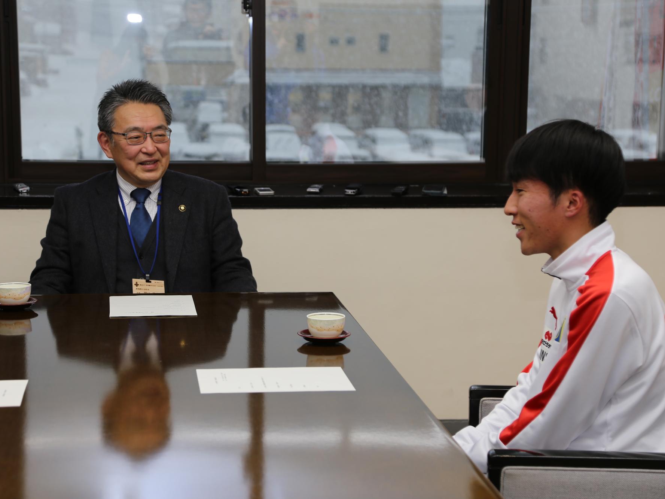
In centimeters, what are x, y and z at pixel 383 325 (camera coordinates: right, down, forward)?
(23, 34, 339)

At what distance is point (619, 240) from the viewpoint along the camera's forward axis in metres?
3.46

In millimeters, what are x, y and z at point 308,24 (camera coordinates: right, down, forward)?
(-107, -1017, 3415)

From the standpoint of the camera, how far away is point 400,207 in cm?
333

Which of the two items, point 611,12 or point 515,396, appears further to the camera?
point 611,12

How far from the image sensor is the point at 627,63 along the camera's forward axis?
3591 mm

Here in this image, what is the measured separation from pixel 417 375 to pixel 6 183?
202 centimetres

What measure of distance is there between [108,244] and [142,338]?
0.88 meters

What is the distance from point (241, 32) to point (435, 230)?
4.08ft

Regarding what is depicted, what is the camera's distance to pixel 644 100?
143 inches

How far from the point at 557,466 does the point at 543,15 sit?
2.67 meters

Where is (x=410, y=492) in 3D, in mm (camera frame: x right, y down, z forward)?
(104, 324, 1008)

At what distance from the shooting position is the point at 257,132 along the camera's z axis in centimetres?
342

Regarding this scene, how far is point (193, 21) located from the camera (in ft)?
11.0

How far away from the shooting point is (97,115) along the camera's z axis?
3.33 metres

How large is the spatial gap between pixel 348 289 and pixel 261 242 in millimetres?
439

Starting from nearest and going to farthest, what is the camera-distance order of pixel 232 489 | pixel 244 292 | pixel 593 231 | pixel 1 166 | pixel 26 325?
pixel 232 489 < pixel 593 231 < pixel 26 325 < pixel 244 292 < pixel 1 166

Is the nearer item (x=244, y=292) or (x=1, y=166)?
(x=244, y=292)

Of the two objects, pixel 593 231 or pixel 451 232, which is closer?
pixel 593 231

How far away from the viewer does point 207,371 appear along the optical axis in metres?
1.51

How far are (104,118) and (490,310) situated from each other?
73.5 inches

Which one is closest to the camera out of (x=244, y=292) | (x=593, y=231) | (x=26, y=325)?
(x=593, y=231)

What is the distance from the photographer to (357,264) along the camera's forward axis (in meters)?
3.34
